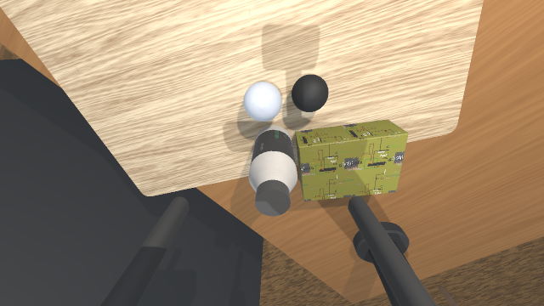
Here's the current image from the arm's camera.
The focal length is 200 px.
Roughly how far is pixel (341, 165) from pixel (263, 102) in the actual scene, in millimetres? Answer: about 115 mm
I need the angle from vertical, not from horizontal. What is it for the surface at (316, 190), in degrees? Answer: about 90°
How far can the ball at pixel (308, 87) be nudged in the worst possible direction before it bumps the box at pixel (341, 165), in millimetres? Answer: about 31 mm
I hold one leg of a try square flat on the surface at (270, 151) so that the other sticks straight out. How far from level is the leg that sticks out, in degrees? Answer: about 0°
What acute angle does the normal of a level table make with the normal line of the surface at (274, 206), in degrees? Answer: about 0°
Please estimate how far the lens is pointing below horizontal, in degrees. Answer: about 61°
